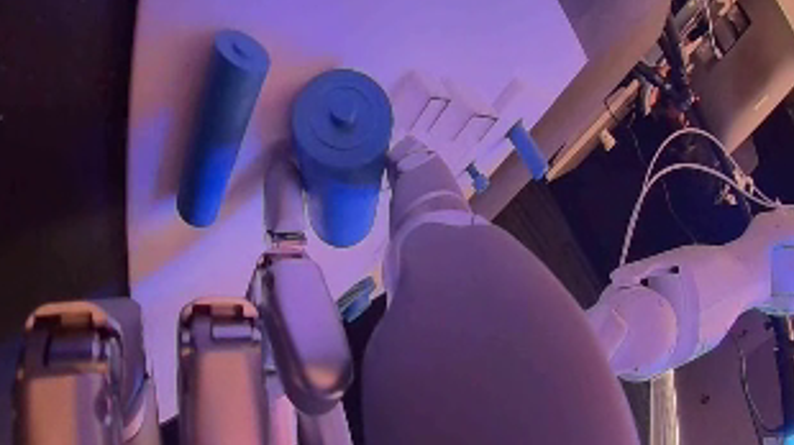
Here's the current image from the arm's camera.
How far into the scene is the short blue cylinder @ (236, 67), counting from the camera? 7.2 centimeters
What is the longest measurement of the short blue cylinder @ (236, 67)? 4.9 centimeters
